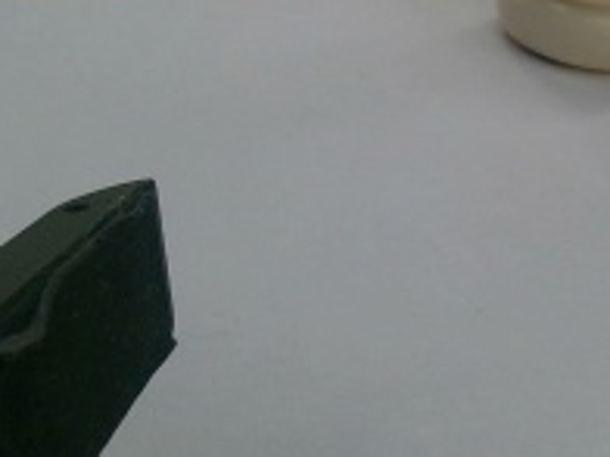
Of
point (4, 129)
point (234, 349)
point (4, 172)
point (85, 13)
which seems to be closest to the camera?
point (234, 349)

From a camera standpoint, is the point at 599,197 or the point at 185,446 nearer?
the point at 185,446

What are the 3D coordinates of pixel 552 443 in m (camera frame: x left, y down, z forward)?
(-0.061, 0.053, 0.162)

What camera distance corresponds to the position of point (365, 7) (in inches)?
15.16

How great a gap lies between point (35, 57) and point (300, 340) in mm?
214

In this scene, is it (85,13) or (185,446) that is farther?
(85,13)

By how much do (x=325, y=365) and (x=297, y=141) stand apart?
0.115 metres

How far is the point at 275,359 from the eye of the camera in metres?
0.187

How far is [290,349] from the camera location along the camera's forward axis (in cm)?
18.9

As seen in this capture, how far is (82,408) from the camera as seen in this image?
0.078 meters

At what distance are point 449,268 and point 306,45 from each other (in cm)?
17.5

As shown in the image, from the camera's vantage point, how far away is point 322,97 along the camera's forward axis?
0.989 ft

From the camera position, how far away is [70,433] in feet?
0.250

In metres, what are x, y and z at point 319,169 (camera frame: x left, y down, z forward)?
(-0.006, -0.022, 0.258)

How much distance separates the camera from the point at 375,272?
212 mm

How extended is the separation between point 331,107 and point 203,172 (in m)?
0.069

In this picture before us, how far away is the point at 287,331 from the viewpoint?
194 millimetres

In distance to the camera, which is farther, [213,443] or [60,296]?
[213,443]

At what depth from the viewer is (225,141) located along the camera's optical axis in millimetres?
274

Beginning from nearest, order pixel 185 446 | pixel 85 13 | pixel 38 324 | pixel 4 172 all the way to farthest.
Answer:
1. pixel 38 324
2. pixel 185 446
3. pixel 4 172
4. pixel 85 13

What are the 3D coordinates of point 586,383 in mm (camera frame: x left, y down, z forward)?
(-76, 42, 175)

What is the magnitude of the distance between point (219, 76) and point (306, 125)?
0.059m

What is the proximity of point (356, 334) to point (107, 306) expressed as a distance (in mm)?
118
